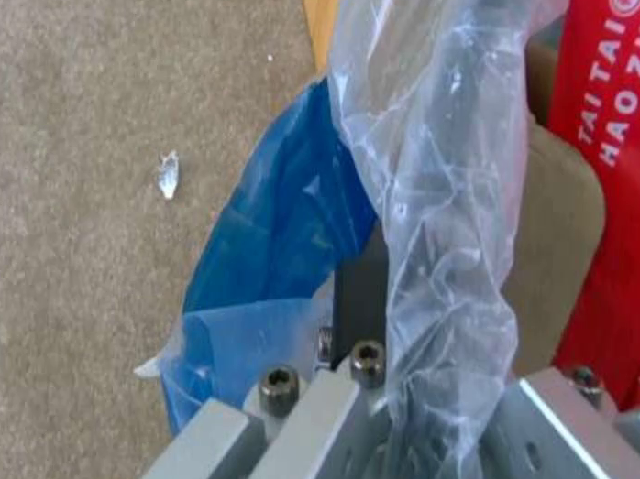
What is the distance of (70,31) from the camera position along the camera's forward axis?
483 millimetres

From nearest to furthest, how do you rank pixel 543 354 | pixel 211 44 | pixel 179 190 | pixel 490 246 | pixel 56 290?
pixel 490 246
pixel 543 354
pixel 56 290
pixel 179 190
pixel 211 44

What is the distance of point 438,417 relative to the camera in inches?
3.47

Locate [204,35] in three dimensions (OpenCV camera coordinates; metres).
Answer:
(-0.126, -0.169, 0.508)

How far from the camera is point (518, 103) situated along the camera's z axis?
94mm

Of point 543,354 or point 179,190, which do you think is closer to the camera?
point 543,354

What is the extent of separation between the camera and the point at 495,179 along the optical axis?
0.301ft

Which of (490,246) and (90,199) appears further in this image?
(90,199)

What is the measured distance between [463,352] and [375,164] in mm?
39

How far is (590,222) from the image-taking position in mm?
113

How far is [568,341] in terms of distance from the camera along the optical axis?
0.406ft

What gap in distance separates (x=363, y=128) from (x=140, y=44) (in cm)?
45.0

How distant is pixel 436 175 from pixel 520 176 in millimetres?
20

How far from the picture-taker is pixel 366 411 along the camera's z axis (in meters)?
0.09

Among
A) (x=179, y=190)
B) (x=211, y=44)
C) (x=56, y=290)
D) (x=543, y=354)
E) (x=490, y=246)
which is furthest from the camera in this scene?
(x=211, y=44)

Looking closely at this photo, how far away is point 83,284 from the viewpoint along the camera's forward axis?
1.337 feet

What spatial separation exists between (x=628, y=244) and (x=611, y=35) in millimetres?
39

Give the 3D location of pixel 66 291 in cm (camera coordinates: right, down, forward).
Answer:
(-21.8, 3.4, 40.3)

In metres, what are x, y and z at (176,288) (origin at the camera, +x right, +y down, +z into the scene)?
(-0.129, 0.034, 0.417)

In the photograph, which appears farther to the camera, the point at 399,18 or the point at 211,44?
the point at 211,44

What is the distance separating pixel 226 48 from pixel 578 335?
46.1 cm

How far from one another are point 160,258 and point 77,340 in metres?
0.08

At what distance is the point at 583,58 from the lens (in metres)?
0.11
